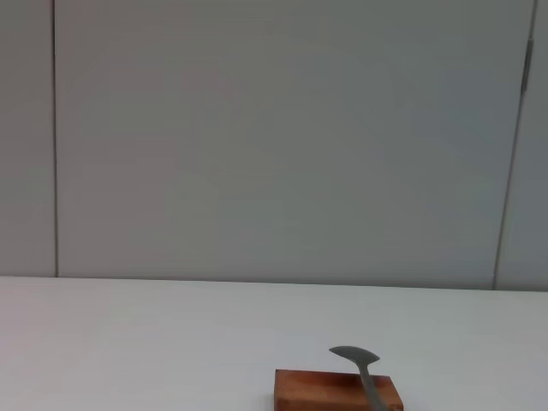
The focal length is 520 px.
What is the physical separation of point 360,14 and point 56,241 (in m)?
0.317

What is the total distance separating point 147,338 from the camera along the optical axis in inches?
13.44

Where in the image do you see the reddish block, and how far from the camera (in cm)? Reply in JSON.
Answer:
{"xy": [338, 390], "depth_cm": 25.5}

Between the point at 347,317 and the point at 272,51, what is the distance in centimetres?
22.3

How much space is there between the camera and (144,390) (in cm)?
27.9

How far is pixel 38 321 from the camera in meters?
0.358

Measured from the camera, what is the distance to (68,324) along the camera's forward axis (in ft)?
1.170

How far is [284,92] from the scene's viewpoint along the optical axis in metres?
0.441

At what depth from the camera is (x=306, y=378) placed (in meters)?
0.263

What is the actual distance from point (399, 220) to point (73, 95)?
0.979 feet

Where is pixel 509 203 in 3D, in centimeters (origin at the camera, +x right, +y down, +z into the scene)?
(22.1, -0.4, 48.4)

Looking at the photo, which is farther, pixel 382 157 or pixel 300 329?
pixel 382 157

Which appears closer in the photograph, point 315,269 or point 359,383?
point 359,383

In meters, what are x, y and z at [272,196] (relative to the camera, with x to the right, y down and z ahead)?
(0.004, -0.010, 0.457)

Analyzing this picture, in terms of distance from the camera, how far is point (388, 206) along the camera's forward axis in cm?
47.2

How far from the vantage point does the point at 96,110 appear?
0.426 m

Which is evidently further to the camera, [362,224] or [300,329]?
[362,224]

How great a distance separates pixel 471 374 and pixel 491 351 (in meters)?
0.045
